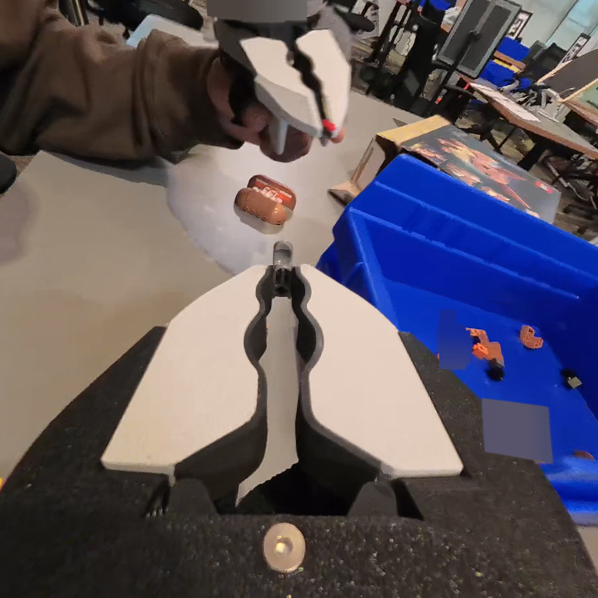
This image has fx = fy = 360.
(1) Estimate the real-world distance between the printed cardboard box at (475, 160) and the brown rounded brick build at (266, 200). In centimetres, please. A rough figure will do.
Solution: 38 centimetres
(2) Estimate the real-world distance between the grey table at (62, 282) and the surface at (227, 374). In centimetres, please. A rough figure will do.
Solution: 25 centimetres
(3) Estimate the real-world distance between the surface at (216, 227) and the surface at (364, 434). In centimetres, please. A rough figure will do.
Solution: 34 centimetres
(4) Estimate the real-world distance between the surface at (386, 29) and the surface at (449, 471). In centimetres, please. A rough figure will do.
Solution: 562 centimetres
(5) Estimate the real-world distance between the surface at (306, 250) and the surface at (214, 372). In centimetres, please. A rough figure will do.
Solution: 33 centimetres
